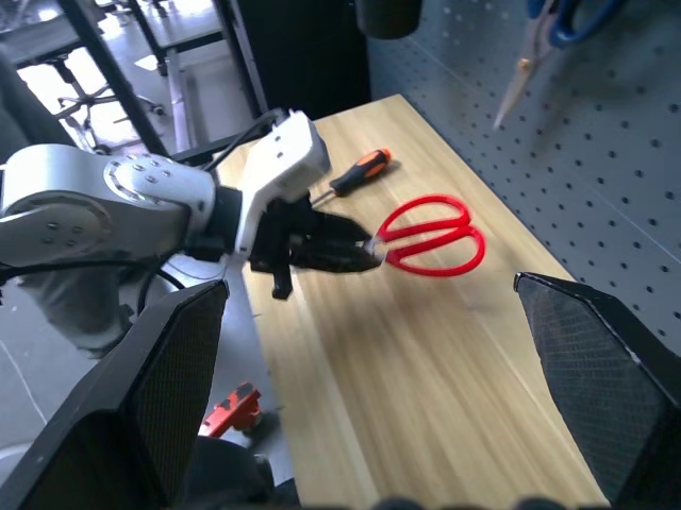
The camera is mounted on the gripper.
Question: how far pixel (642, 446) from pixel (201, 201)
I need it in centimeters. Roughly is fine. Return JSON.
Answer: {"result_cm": 25}

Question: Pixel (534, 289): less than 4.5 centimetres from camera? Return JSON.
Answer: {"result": false}

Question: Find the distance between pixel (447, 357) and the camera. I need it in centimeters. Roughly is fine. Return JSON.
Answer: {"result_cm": 35}

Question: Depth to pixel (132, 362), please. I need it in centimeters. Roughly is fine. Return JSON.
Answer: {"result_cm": 7}

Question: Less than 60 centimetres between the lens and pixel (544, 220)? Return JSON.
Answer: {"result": true}

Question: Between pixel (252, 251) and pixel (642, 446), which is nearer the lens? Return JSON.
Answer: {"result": "pixel (642, 446)"}

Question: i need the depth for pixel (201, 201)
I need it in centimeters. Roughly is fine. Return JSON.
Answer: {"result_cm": 26}

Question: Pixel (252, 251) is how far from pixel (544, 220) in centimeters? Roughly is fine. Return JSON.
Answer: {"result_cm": 28}

